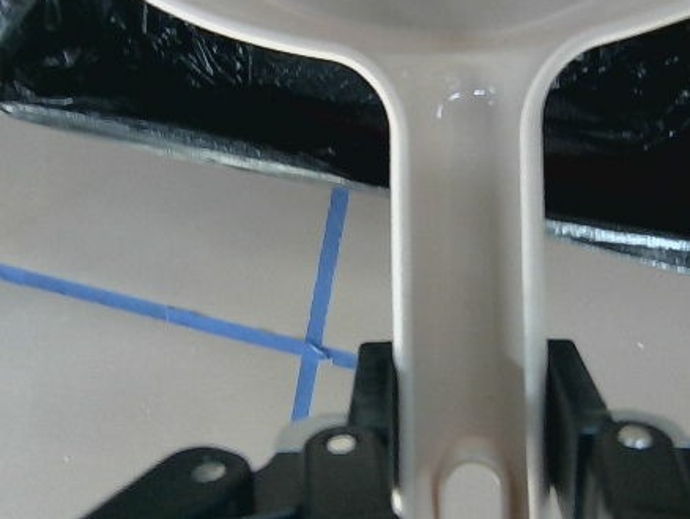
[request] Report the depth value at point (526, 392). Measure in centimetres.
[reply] 14.1 cm
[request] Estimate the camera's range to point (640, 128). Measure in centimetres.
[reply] 24.9 cm
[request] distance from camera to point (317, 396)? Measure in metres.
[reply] 0.419 m
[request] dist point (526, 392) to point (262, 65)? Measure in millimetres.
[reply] 184 mm
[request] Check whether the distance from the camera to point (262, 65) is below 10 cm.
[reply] no
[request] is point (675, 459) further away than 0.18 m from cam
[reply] no
